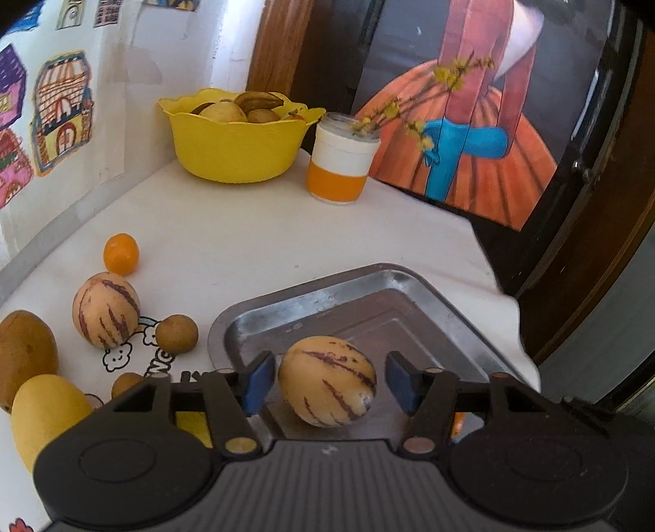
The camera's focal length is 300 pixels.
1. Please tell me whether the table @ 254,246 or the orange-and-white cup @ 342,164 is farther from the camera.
The farther one is the orange-and-white cup.
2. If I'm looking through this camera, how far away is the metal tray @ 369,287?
Its depth is about 26.9 centimetres.
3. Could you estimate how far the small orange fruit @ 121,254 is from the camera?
Approximately 19.7 centimetres.
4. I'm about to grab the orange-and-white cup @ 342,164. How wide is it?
Approximately 7.5 centimetres.
